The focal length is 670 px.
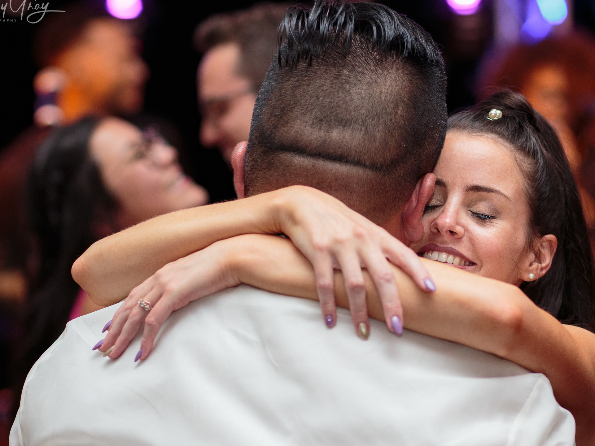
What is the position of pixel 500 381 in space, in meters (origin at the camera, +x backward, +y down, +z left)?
(-0.98, 0.23, -0.30)

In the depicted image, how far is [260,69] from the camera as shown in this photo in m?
2.51

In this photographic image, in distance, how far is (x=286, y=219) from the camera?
1.08 m

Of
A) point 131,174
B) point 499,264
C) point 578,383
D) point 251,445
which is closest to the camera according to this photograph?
point 251,445

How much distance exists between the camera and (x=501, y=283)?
1.01 m

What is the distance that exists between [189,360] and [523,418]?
503mm

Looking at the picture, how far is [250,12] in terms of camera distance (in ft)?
8.77

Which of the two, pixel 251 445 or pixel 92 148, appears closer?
pixel 251 445

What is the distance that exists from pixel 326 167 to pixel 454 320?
335 mm

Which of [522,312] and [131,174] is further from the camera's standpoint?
[131,174]

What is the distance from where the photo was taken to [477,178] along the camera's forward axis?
1.49 meters

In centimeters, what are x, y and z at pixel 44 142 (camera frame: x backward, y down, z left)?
(-270, -31, 99)

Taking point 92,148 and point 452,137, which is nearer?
point 452,137

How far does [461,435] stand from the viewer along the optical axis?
36.7 inches

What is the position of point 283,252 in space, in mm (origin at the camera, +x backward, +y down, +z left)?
(-1073, 46, 22)

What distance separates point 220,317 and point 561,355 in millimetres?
552

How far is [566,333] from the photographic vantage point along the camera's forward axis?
111 cm

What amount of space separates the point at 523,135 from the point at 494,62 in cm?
299

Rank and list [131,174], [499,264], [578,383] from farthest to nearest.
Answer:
[131,174] → [499,264] → [578,383]

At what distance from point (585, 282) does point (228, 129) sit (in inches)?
56.2

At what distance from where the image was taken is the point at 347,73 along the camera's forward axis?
1.13 meters

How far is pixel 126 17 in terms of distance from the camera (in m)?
4.95

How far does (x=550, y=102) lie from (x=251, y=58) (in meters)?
2.08
